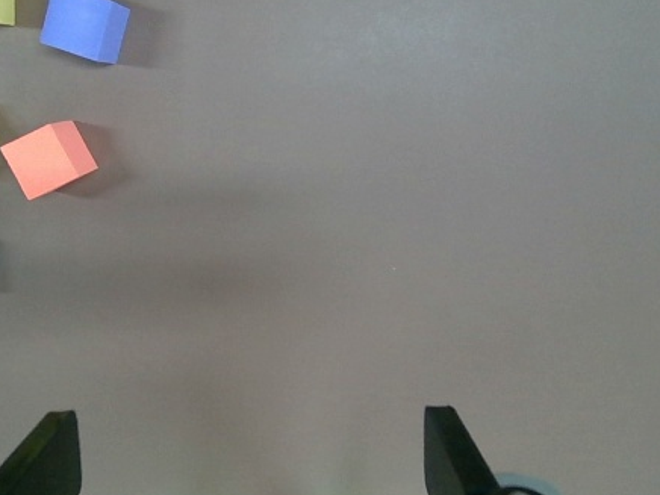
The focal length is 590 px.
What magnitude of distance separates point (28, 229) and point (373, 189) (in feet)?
1.293

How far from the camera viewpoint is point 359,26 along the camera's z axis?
2.001ft

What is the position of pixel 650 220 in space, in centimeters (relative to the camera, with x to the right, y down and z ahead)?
(36.0, -3.2, 68.0)

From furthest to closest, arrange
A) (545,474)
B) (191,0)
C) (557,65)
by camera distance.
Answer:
(545,474), (557,65), (191,0)

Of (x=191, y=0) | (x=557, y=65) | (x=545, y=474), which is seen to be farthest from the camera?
(x=545, y=474)

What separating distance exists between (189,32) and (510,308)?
0.476 meters

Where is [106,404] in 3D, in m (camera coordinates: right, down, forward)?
(-0.270, 0.190, 0.704)

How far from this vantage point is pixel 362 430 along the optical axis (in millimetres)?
730

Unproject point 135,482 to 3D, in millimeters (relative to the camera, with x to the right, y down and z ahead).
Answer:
(-243, 291, 733)

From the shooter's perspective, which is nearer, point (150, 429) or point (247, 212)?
point (247, 212)

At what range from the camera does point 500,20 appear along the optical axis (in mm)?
616

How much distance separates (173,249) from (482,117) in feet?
1.224

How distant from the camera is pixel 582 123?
0.648m

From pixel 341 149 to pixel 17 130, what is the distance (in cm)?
35.9

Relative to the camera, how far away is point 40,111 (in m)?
0.612

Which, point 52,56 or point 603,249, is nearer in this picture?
point 52,56

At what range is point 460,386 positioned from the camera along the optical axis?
2.366 ft

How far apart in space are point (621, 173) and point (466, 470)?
0.630 metres

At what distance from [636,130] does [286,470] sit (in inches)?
22.28

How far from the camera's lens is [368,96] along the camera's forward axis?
62.9 centimetres

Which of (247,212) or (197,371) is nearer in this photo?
(247,212)

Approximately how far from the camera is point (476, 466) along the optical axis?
0.404 feet

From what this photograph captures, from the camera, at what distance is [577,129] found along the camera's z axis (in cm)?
65.0
